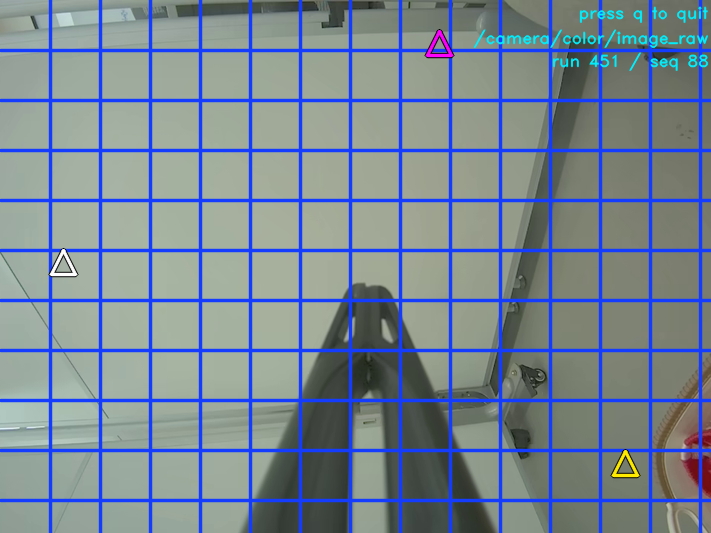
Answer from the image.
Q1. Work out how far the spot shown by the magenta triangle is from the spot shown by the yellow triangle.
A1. around 84.6 centimetres

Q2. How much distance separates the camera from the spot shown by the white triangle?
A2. around 79.9 centimetres

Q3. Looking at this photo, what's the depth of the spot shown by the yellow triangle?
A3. around 66.8 centimetres

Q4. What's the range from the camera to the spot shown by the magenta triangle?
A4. around 63.2 centimetres

